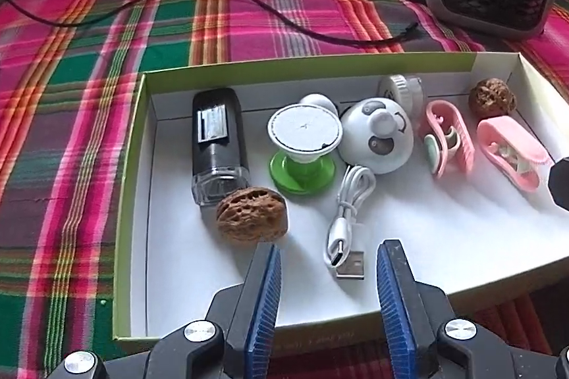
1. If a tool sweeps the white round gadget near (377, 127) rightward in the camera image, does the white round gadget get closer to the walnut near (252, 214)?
No
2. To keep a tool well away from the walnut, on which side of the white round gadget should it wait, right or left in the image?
Right
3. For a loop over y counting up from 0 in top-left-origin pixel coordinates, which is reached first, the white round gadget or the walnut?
The white round gadget
